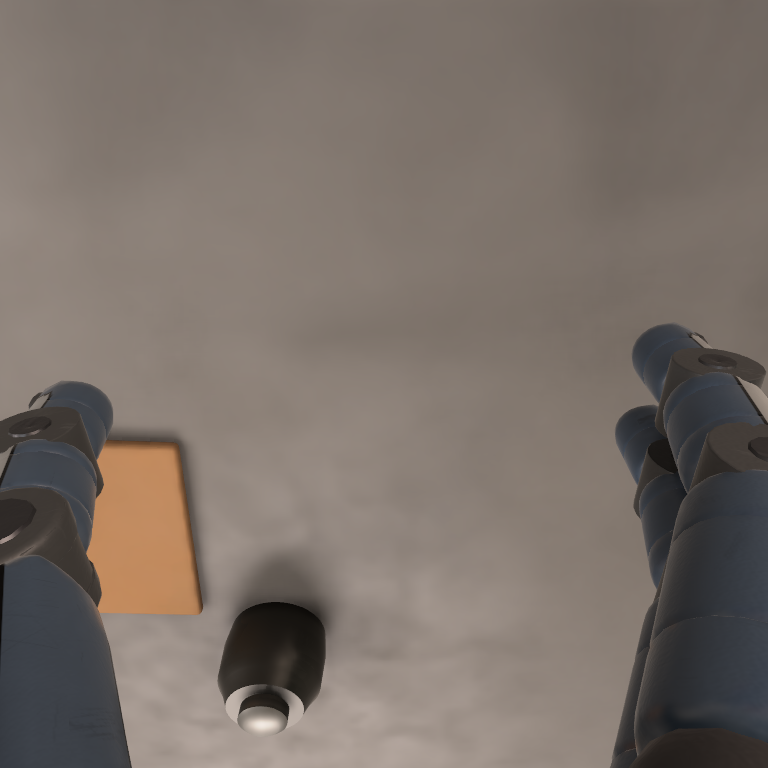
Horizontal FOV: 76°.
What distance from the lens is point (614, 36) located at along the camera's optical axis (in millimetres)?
131

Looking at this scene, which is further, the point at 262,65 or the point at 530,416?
the point at 530,416

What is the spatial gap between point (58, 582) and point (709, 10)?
0.627 ft

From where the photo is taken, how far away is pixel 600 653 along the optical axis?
24.5cm

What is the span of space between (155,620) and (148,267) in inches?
6.52

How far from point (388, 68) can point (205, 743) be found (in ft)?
1.086

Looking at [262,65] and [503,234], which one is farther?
[503,234]

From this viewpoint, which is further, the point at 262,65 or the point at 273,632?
the point at 273,632

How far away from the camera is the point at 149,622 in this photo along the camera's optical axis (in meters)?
0.228

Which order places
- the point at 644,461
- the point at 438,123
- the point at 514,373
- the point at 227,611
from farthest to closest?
the point at 227,611 → the point at 514,373 → the point at 438,123 → the point at 644,461

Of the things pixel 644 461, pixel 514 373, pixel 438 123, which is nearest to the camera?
pixel 644 461

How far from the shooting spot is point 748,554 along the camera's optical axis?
53mm

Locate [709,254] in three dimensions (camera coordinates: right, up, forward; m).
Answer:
(0.104, 0.041, 0.158)

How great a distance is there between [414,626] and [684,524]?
0.196 metres

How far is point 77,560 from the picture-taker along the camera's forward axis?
80mm

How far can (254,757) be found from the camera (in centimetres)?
27.9

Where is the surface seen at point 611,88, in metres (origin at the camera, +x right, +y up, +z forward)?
(0.063, 0.082, 0.137)

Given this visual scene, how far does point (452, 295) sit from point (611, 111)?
6.8 cm

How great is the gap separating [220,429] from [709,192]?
0.588 feet

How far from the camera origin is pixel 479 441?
0.188 meters

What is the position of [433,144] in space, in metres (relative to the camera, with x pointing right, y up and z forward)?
(0.014, 0.069, 0.142)

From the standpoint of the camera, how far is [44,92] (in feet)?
0.441

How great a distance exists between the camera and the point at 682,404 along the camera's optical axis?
0.091 metres
